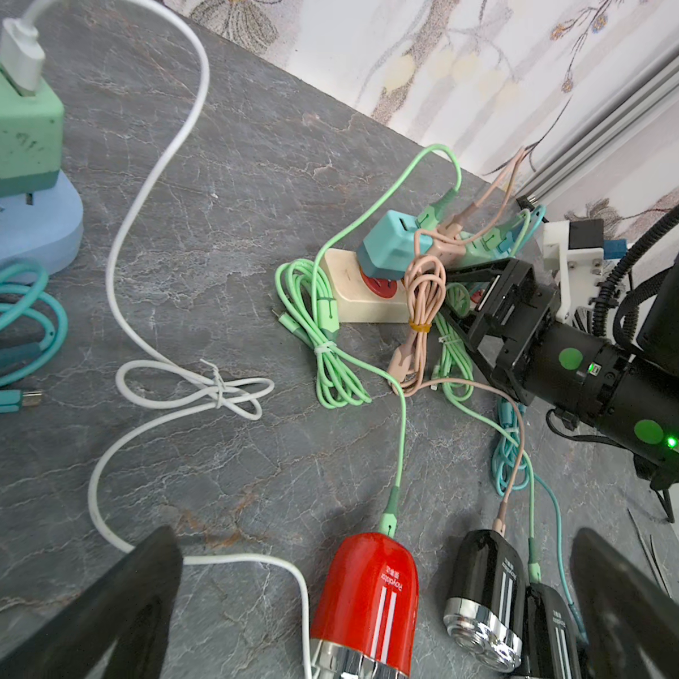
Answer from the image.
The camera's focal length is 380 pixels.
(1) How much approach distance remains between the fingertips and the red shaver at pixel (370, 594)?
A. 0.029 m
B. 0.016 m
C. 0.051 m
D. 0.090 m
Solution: C. 0.051 m
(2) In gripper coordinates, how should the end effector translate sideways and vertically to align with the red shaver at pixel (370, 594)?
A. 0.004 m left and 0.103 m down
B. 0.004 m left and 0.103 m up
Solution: A. 0.004 m left and 0.103 m down
